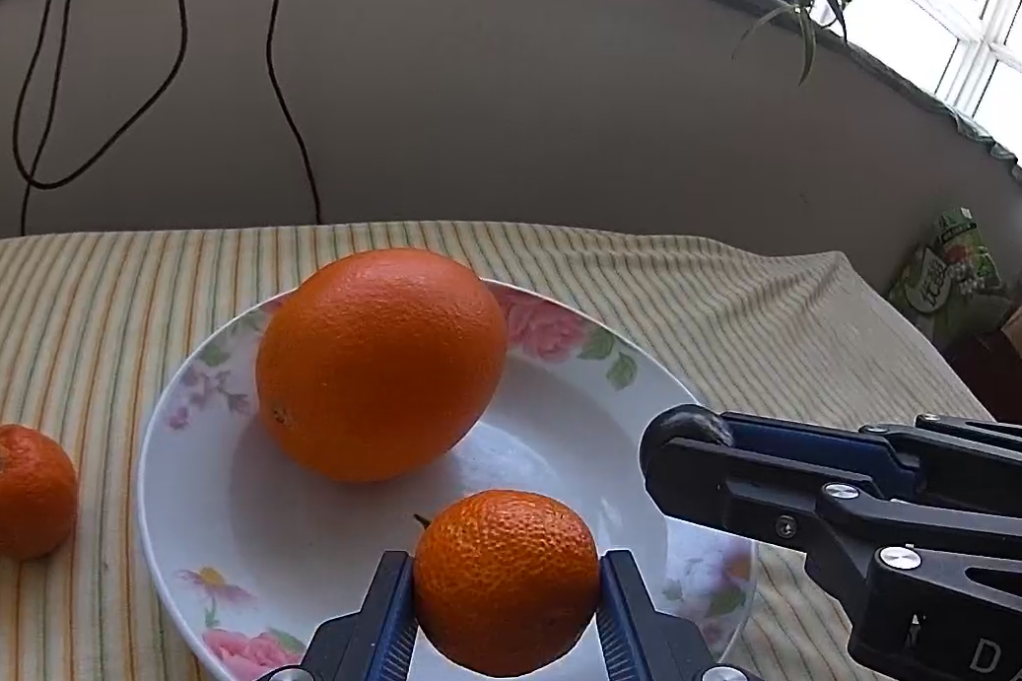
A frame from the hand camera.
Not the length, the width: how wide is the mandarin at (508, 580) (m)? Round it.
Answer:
About 0.03 metres across.
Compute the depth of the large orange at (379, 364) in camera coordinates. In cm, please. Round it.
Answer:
Its depth is about 15 centimetres.
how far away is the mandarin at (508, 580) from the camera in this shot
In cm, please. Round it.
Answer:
The mandarin at (508, 580) sits about 10 centimetres away.
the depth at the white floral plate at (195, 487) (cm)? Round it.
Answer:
The camera is 15 centimetres from the white floral plate at (195, 487).
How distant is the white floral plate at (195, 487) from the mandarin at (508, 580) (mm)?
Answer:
My estimate is 95 millimetres.
